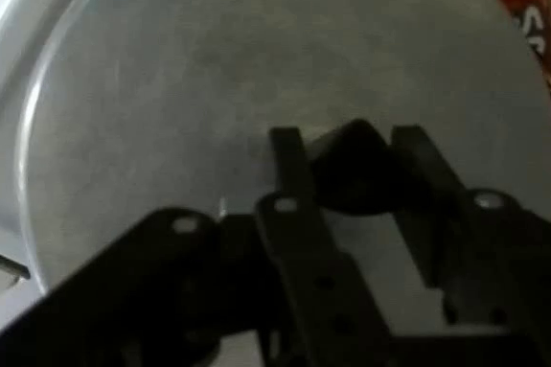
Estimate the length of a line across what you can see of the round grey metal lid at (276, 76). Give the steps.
Actual span: about 13.6 cm
Edge pixels: (23, 111), (523, 42)
Span in pixels = sqrt((523 - 23)^2 + (111 - 42)^2) = 505 px
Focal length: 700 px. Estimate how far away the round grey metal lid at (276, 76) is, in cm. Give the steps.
Distance from the camera = focal length * actual span / span in pixels = 700 * 13.6 / 505 = 18.9 cm
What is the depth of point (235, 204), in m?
0.181
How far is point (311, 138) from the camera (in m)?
0.185
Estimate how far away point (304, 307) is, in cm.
9.2
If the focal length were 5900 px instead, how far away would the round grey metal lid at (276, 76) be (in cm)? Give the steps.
Distance from the camera = focal length * actual span / span in pixels = 5900 * 13.6 / 505 = 158.9 cm
